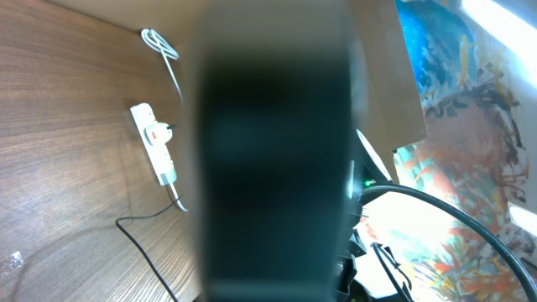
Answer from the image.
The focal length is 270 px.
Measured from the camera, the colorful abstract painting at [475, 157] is 247.6 cm away.
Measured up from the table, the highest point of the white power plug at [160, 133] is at 5.9 cm.
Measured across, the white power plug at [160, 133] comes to 5.9 cm.
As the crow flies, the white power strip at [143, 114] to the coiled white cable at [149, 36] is 30.3 cm.
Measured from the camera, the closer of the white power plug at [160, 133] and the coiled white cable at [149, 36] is the white power plug.
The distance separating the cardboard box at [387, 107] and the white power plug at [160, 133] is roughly 78.1 cm.
